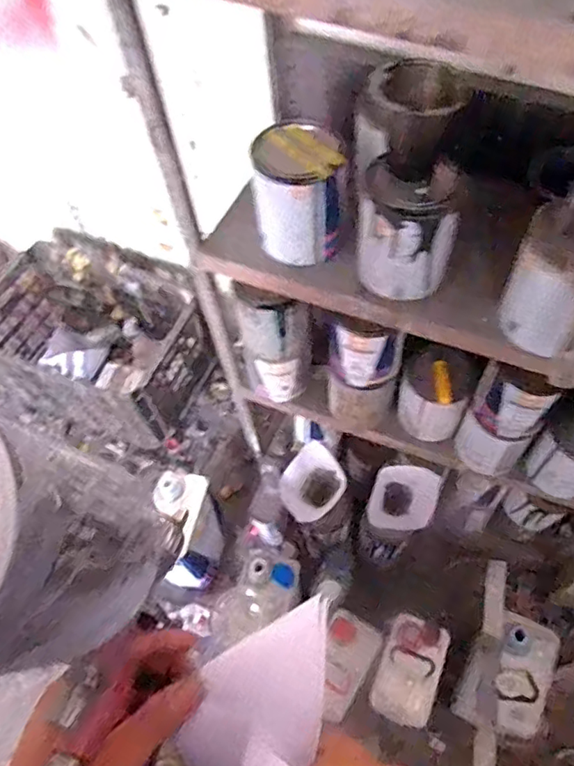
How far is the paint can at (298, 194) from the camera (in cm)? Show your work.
Edge pixels: (298, 121), (298, 267)
Physical size ≈ 17.3 cm
Apparent size = 267 − 121 = 146 px
Focal length ≈ 560 px
Depth = focal length × physical size / apparent size = 560 × 17.3 / 146 = 66.4 cm
